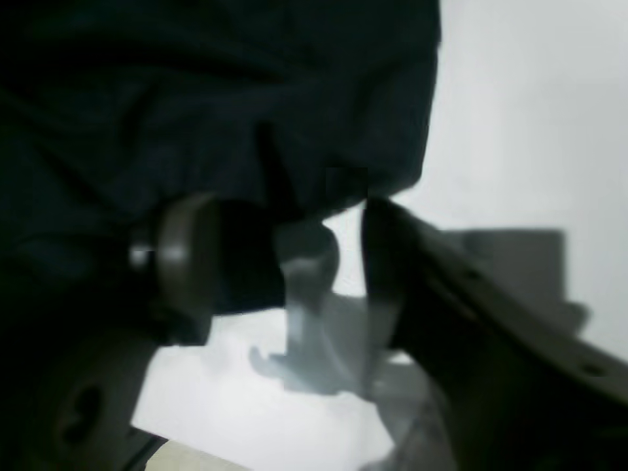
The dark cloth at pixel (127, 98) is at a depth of 151 mm.
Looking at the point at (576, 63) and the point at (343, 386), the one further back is the point at (343, 386).
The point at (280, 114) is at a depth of 138 mm.
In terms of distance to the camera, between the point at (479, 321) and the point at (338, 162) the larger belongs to the point at (338, 162).
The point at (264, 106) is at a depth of 139 mm.
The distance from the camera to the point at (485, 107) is 143 mm.
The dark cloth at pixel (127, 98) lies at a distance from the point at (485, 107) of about 148 mm.
